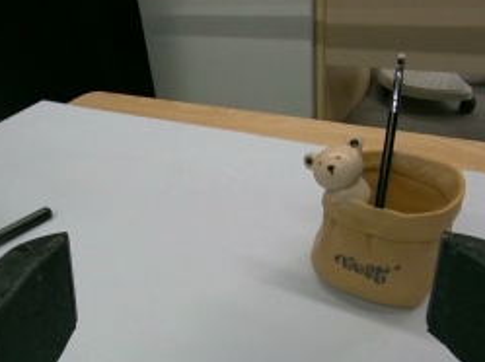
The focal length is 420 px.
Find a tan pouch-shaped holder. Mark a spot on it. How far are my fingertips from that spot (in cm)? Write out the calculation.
Where the fingertips would meet: at (246, 250), depth ≈ 11.2 cm
Tan pouch-shaped holder: at (376, 244), depth ≈ 24.0 cm
Forward = object depth - fingertip depth = 24.0 - 11.2 = 12.8 cm
Right of the fingertips ≈ 8.4 cm
Down from the fingertips ≈ 0.4 cm
Total distance = √(forward² + right² + down²) = √(12.8² + 8.4² + 0.4²) = 15.3 cm
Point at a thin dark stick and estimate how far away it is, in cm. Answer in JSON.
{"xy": [394, 119], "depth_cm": 26.7}
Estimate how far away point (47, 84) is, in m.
1.345
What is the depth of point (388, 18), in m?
1.277
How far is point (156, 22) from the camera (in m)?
1.664
